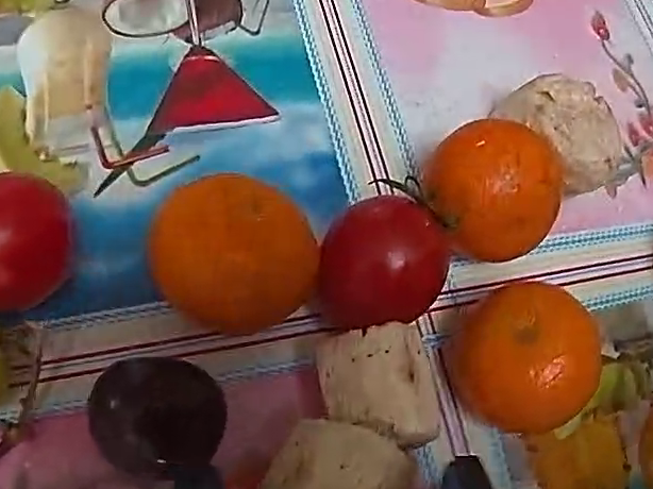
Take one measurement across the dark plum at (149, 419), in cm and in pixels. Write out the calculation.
Physical size: about 2.7 cm
Endpoints: (90, 432), (226, 404)
Size in pixels = sqrt((226 - 90)^2 + (432 - 404)^2) = 139 px
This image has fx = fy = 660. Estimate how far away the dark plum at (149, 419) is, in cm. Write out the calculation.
Distance = focal length * physical size / size in pixels = 660 * 2.7 / 139 = 12.8 cm
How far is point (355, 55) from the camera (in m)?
0.18
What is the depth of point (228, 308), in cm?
13.0
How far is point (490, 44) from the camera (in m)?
0.20
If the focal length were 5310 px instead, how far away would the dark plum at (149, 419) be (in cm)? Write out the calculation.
Distance = focal length * physical size / size in pixels = 5310 * 2.7 / 139 = 103.1 cm
